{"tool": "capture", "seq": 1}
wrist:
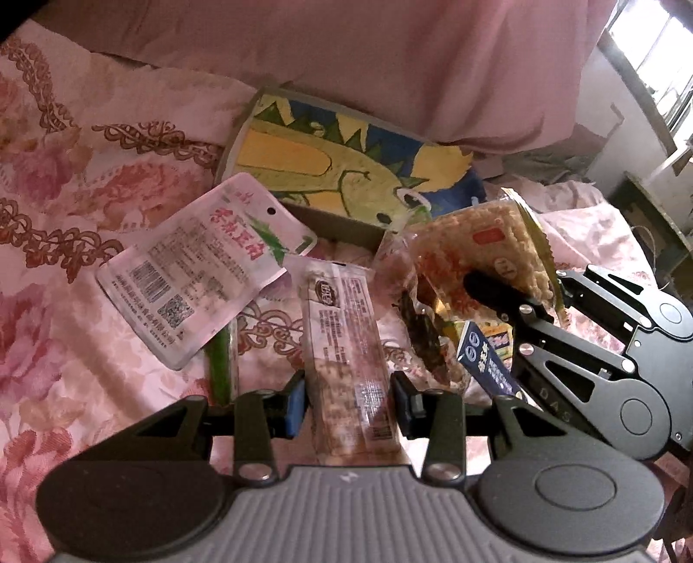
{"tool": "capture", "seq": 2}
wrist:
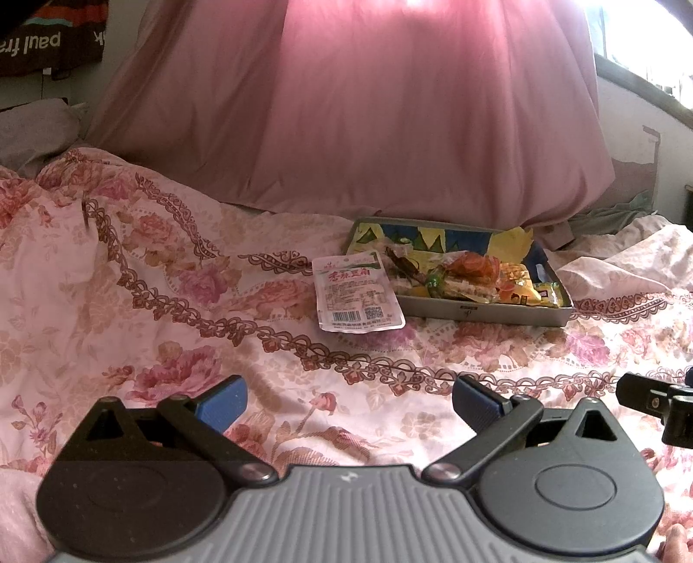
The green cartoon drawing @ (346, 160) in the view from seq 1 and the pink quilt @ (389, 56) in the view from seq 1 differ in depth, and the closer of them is the green cartoon drawing.
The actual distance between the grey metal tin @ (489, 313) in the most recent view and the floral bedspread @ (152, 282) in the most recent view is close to 50.4 cm.
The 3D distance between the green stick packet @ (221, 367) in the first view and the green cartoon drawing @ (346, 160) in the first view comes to 32.4 cm.
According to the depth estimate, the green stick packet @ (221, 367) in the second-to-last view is 19.2 cm from the camera.
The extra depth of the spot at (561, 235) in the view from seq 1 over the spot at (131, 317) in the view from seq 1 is 31.6 cm.
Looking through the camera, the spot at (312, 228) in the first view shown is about 29.9 cm away.
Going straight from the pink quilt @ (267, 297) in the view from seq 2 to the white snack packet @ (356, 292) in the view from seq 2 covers 13.4 cm.
